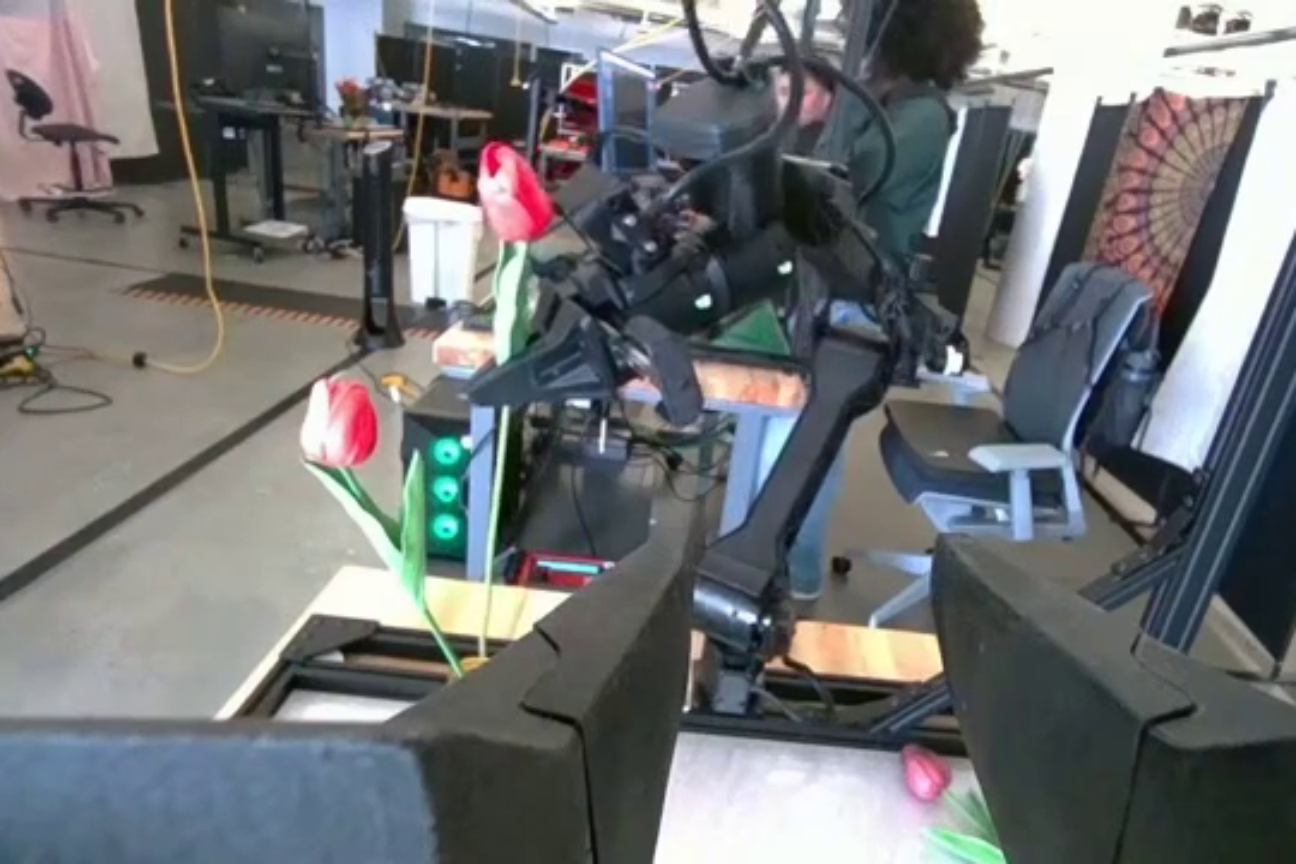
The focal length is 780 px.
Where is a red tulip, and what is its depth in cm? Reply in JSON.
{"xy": [339, 435], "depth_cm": 40.3}
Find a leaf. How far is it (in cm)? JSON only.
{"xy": [380, 538], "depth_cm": 43.7}
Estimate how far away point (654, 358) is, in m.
0.38
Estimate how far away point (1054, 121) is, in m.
4.58
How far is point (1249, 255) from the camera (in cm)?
264.9
